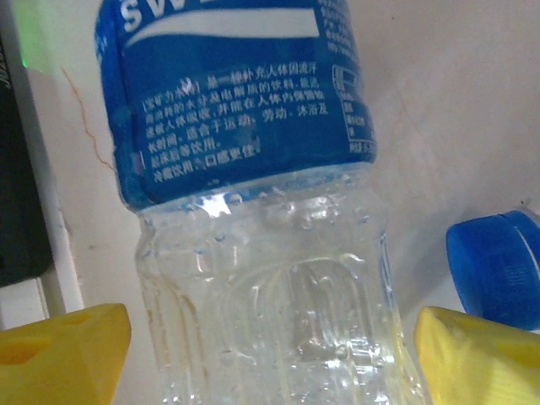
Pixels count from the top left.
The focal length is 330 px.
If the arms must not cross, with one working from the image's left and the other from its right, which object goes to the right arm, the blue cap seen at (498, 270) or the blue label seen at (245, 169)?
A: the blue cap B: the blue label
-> A
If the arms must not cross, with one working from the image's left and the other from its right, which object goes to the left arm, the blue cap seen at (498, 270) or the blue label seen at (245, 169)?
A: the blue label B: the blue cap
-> A
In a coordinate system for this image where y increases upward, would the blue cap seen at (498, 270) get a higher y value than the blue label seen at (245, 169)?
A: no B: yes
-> A
